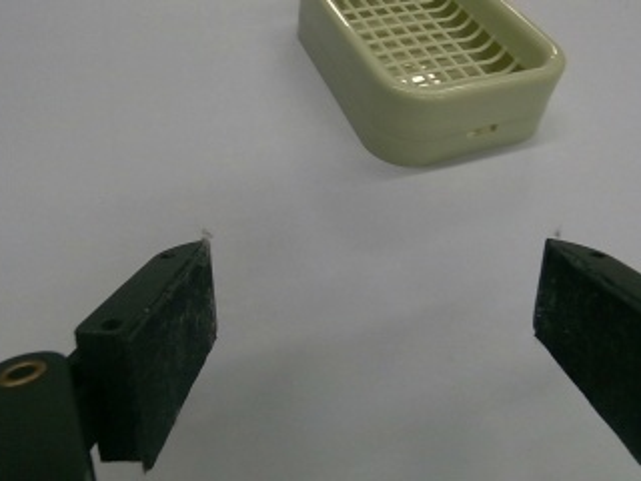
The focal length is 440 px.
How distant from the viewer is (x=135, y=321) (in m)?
0.066

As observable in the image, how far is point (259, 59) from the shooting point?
222 mm

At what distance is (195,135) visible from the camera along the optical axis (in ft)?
0.616

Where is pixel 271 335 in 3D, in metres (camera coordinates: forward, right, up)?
(0.135, -0.015, -0.030)

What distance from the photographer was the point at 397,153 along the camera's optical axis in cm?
17.5

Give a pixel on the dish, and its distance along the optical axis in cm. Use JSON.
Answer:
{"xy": [431, 69], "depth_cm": 19.6}

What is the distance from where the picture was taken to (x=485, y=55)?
203 millimetres

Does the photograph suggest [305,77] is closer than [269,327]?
No

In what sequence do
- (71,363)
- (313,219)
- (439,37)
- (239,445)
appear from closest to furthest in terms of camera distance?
(71,363) → (239,445) → (313,219) → (439,37)

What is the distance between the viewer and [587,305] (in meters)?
0.079

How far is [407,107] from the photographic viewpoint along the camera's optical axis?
160 mm

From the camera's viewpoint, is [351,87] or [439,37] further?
[439,37]

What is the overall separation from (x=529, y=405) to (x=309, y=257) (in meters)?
0.082

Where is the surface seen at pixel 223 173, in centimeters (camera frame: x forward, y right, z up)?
(17.5, -3.9, 2.7)

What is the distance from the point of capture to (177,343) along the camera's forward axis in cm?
7.9

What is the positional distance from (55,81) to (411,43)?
170 millimetres

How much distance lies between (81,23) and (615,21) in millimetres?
313

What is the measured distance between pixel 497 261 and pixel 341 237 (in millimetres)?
57
